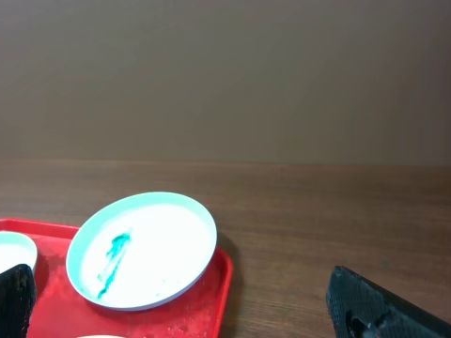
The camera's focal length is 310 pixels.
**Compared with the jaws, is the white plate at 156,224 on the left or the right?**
left

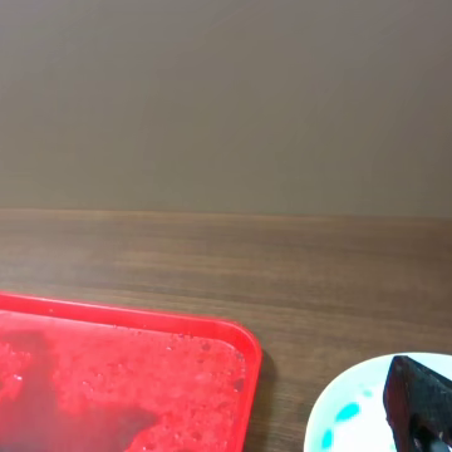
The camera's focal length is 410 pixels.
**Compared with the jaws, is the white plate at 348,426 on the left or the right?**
right

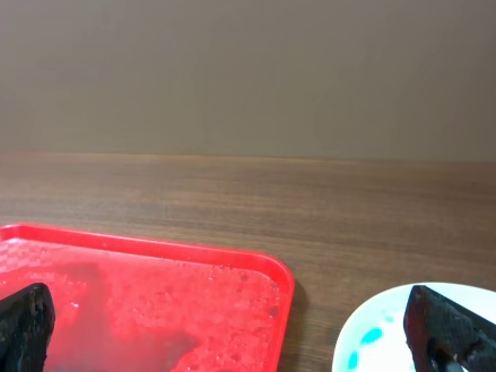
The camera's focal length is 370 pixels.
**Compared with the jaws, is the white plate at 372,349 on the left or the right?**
right

